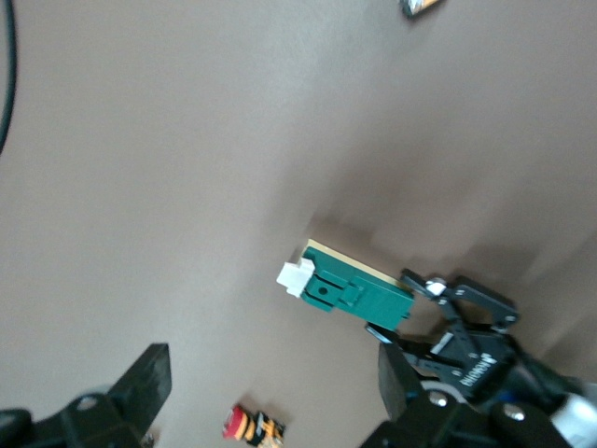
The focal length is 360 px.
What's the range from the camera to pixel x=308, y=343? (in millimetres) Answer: 418 millimetres
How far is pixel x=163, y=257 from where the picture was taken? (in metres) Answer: 0.393 metres
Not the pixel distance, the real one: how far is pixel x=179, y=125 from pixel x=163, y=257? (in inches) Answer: 5.7 inches
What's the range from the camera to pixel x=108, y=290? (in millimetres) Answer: 419 millimetres
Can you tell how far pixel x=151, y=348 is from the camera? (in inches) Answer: 5.8 inches
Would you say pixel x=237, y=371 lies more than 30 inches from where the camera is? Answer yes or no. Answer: no
